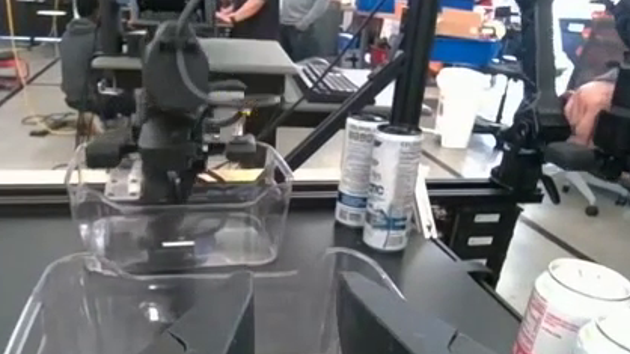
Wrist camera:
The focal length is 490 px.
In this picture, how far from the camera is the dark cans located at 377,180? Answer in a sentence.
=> The camera is 61.2 centimeters from the dark cans located at 377,180.
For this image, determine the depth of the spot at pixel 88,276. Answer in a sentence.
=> I'd say 35.6 centimeters.
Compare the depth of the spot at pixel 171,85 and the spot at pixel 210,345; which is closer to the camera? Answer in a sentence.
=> The nearer one is the spot at pixel 210,345.
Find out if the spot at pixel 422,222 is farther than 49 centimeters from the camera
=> Yes
